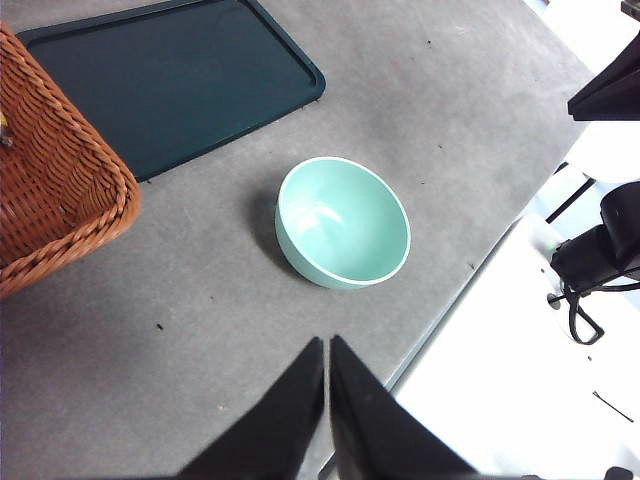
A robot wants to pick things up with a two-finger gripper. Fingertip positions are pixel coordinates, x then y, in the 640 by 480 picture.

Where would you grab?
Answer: [[349, 234], [390, 305]]

